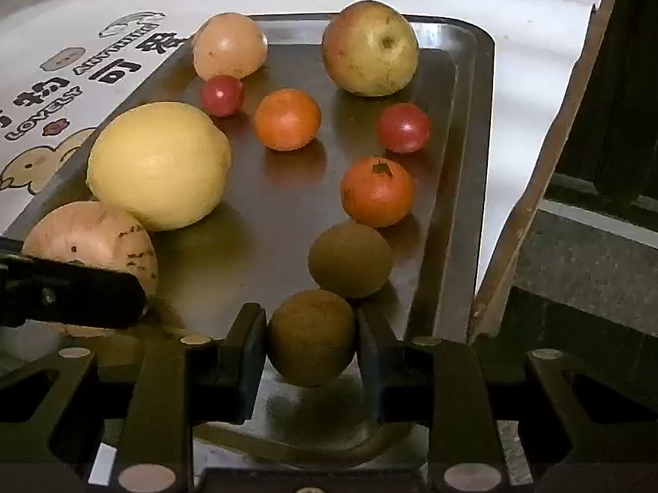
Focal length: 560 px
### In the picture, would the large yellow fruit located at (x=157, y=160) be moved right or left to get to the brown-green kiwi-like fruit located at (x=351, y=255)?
Right

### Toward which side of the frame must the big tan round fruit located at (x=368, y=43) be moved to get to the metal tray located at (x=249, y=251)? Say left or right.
Left

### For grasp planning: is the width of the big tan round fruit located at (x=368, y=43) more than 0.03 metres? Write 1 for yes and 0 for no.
1

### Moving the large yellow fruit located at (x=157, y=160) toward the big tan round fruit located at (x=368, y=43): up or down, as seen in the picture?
Up

